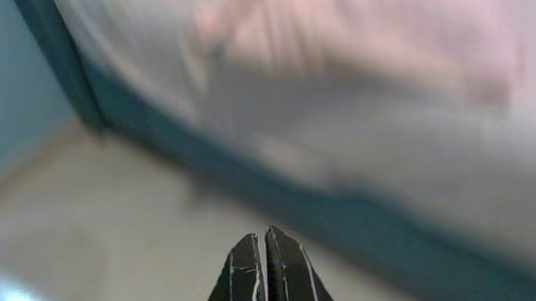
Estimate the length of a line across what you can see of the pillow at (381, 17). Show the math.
True span ≈ 33.6 cm
Edge pixels: (196, 17), (507, 17)
Apparent span = 507 - 196 = 311 px
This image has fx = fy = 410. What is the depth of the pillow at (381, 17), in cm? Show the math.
Depth = focal length × true span / apparent span = 410 × 33.6 / 311 = 44.3 cm
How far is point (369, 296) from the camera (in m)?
0.81
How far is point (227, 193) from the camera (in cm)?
96.6
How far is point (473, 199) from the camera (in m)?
0.50
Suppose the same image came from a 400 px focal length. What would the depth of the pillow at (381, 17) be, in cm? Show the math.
Depth = focal length × true span / apparent span = 400 × 33.6 / 311 = 43.2 cm
